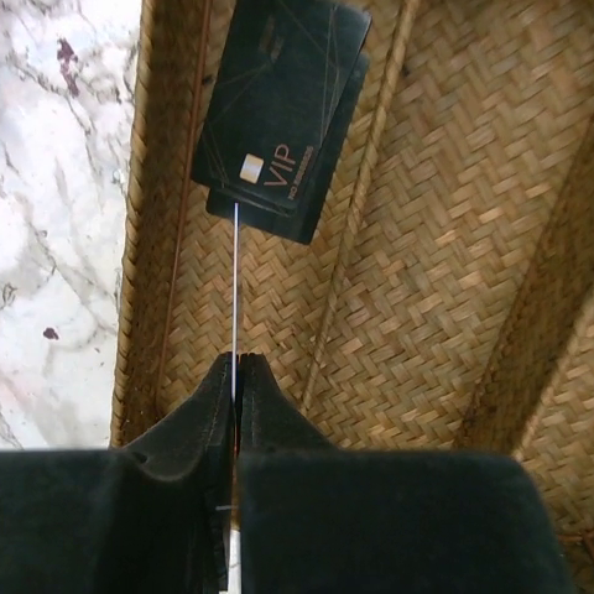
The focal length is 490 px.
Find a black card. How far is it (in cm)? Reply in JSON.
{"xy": [290, 56], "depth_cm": 20.6}
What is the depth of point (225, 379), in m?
0.119
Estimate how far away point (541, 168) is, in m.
0.203
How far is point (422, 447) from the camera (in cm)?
26.0
